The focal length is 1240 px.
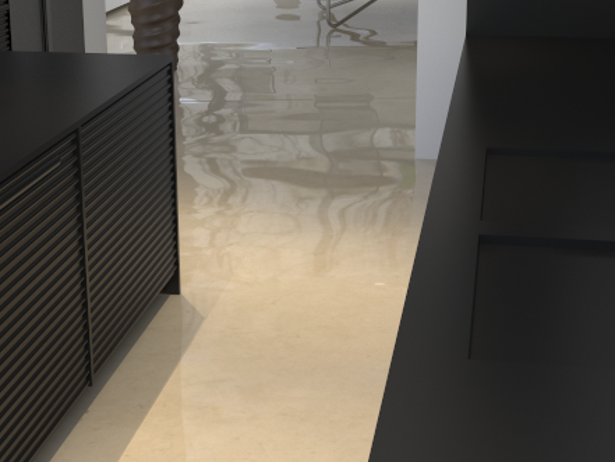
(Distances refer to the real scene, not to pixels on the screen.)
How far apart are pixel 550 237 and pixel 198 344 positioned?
1.87 metres

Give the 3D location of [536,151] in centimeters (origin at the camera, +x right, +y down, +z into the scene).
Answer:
(54, -19, 294)

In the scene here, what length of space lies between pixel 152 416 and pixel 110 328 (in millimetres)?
307

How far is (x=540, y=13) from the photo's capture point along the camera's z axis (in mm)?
4417

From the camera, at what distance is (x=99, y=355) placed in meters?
3.54

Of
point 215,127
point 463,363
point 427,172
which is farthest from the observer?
point 215,127

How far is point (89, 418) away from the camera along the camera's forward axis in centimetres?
349

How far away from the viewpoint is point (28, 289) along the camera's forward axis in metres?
2.98

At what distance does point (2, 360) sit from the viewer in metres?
2.83

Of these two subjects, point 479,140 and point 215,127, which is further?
point 215,127

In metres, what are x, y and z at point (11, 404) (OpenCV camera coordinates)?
(-0.69, 0.40, 2.90)

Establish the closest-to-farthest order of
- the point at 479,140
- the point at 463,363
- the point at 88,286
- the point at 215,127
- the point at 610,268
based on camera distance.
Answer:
the point at 463,363
the point at 610,268
the point at 479,140
the point at 88,286
the point at 215,127

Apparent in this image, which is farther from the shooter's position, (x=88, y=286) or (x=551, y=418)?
(x=88, y=286)

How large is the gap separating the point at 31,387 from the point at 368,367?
1161 mm

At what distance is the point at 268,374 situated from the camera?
3.76 m

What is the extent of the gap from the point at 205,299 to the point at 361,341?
0.64 metres

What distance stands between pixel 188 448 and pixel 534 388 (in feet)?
5.79

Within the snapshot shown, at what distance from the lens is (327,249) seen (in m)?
4.84

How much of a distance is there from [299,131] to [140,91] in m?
2.88

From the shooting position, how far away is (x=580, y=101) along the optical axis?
11.2 feet

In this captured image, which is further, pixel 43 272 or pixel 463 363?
pixel 43 272

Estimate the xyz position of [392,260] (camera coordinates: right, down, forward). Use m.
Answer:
(0.32, 0.11, 4.72)

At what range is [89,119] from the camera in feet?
11.0
